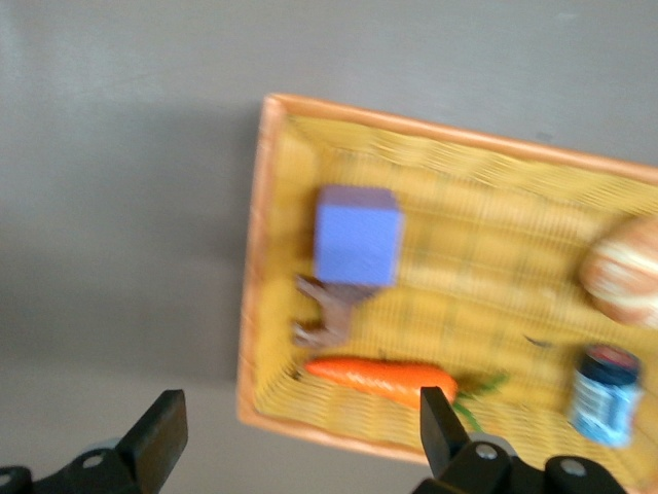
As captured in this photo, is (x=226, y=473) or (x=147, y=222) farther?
(x=226, y=473)

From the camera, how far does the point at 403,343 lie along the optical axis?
15.43 inches

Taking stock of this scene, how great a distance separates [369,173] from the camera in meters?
0.340

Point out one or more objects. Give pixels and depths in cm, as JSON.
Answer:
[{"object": "bread roll", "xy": [624, 270], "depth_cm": 31.0}, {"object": "purple cube", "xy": [357, 235], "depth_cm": 29.2}]

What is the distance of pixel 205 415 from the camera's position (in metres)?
0.436

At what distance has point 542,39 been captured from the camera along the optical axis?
31.1cm

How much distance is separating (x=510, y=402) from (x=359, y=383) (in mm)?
160

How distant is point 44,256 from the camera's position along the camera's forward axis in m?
0.396

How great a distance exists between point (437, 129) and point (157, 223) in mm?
268

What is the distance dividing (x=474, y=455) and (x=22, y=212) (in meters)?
0.450

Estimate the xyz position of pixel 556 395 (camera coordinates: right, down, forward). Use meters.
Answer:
(0.228, 0.149, 0.398)

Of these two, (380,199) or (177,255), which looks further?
(177,255)

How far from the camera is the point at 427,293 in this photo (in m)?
0.376

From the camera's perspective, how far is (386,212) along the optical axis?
11.29 inches

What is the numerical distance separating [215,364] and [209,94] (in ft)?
0.874

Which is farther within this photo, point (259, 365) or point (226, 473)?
point (226, 473)

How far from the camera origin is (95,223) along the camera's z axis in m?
0.383

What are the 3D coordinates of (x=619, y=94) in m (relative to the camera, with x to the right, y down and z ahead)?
(0.232, -0.124, 0.317)
